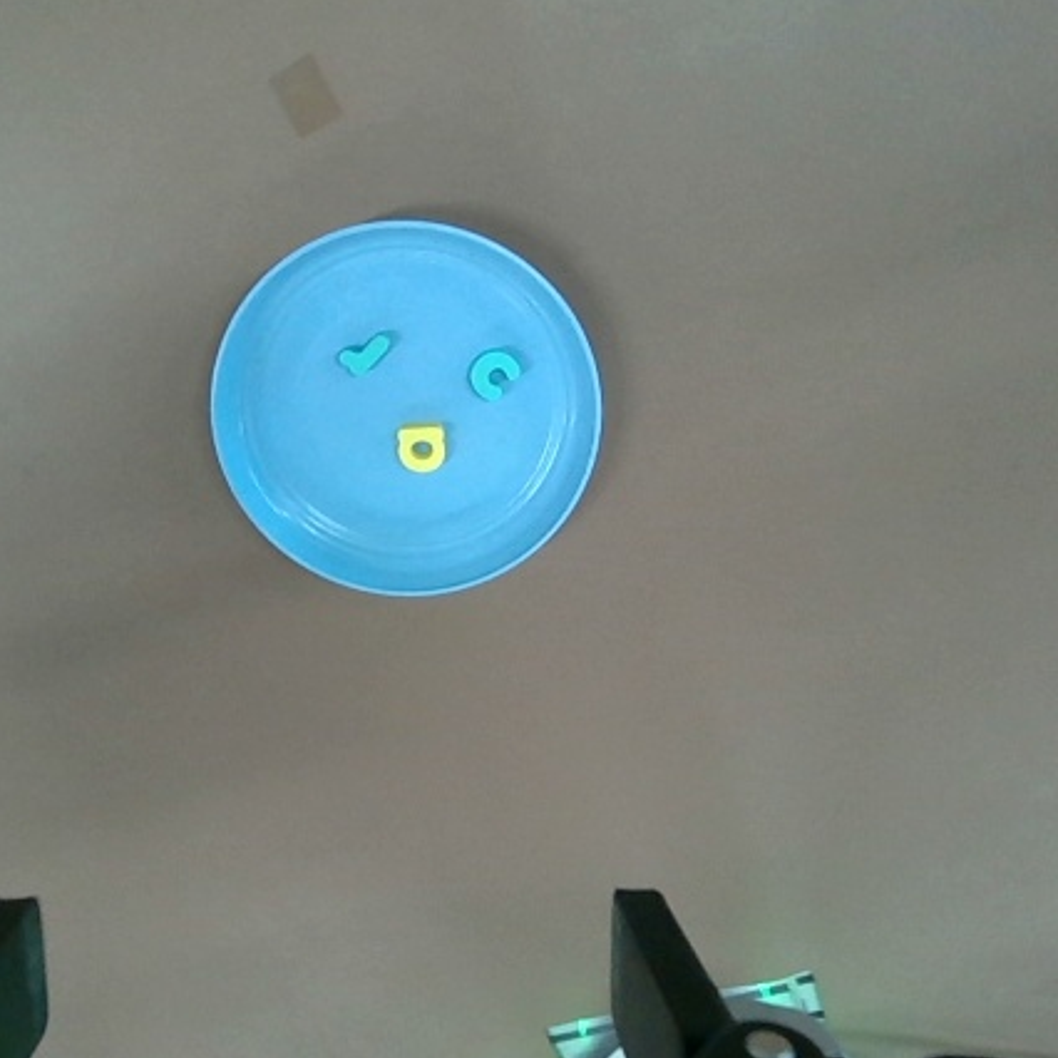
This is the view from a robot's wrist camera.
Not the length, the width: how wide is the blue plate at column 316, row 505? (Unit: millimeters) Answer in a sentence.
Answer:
The width across the blue plate at column 316, row 505 works out to 197 millimeters.
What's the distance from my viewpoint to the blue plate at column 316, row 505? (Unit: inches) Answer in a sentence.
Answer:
The camera is separated from the blue plate at column 316, row 505 by 20.7 inches.
